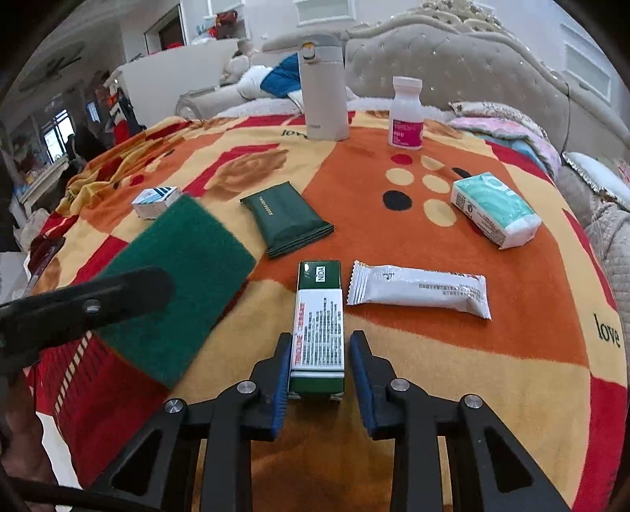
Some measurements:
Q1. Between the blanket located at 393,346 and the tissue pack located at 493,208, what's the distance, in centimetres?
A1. About 13.8 cm.

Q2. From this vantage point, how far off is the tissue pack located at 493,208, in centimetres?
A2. About 14.8 cm.

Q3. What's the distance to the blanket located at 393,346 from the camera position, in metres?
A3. About 0.119 m.

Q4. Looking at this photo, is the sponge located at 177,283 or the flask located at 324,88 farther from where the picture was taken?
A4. The flask.

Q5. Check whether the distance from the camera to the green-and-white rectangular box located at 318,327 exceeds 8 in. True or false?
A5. False.

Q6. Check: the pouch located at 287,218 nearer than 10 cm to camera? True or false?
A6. False.

